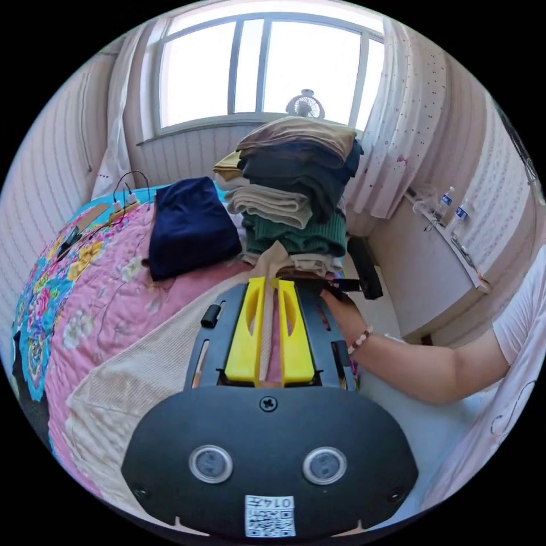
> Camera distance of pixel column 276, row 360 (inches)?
Around 10.3 in.
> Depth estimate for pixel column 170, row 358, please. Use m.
0.239 m, roughly.
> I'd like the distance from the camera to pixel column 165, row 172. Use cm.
Somewhere near 115.6 cm.
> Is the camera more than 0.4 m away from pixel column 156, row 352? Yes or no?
No.
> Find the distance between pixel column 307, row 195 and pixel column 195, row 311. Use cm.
31.5 cm
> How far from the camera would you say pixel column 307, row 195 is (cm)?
Maybe 26.2 cm.
